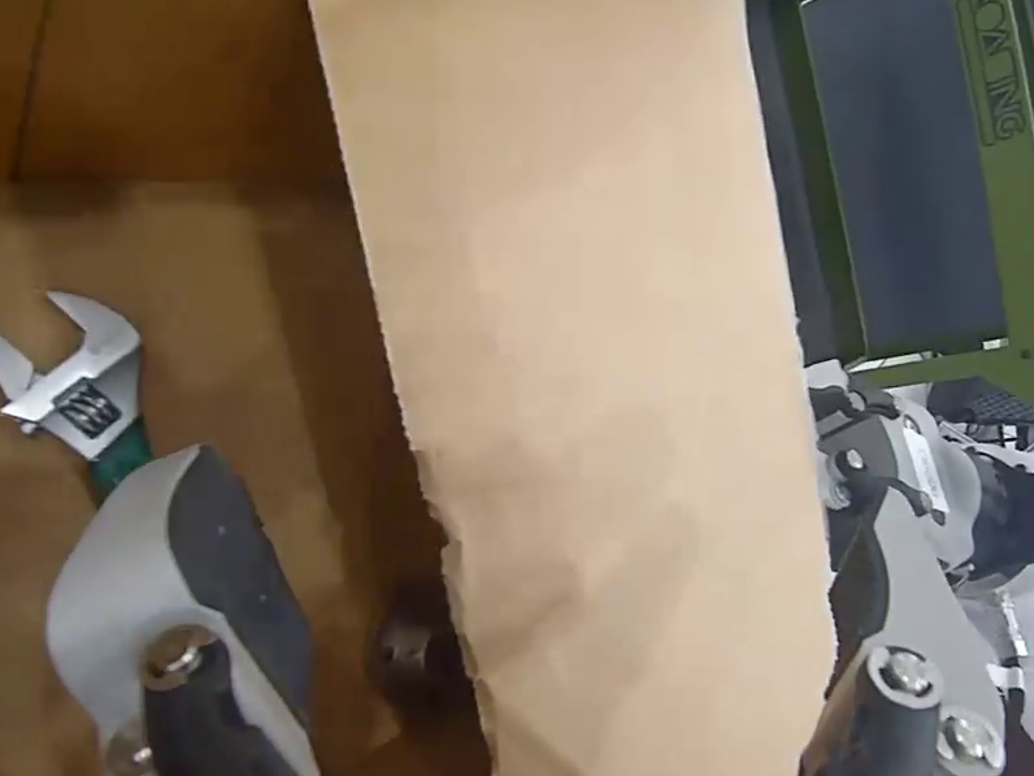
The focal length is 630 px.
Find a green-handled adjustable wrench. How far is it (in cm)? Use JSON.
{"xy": [82, 402], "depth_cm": 18.2}
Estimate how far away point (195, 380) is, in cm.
20.8
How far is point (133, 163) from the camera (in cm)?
18.2
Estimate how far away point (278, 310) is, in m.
0.228
